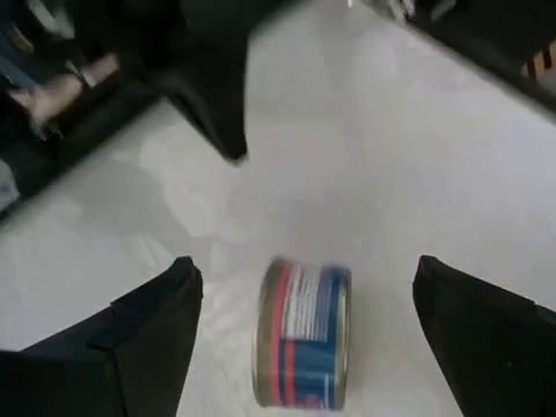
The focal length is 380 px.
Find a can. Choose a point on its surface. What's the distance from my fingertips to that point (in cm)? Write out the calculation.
Where the fingertips would meet: pixel (306, 277), depth ≈ 11.0 cm
Can: pixel (300, 345), depth ≈ 17.5 cm
Forward = object depth - fingertip depth = 17.5 - 11.0 = 6.5 cm
Right of the fingertips ≈ 0.3 cm
Down from the fingertips ≈ 4.4 cm
Straight-line distance = √(forward² + right² + down²) = √(6.5² + 0.3² + 4.4²) = 7.9 cm
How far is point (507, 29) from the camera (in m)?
0.305
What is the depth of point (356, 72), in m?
0.330
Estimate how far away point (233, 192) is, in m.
0.314
